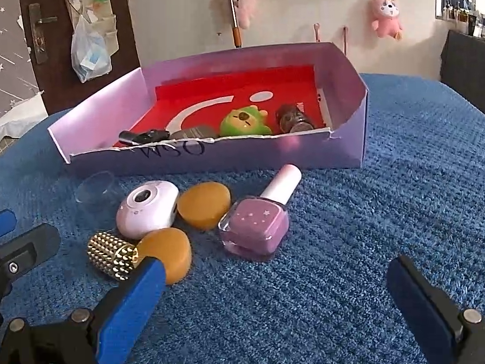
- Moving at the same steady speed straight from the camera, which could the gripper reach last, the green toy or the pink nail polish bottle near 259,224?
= the green toy
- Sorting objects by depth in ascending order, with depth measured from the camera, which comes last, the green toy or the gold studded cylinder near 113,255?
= the green toy
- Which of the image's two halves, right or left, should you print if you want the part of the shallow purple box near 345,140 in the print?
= right
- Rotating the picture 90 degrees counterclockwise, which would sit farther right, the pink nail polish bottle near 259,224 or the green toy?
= the pink nail polish bottle
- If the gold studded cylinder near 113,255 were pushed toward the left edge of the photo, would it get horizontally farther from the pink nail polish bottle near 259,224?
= yes
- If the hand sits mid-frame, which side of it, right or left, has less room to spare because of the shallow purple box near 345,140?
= right
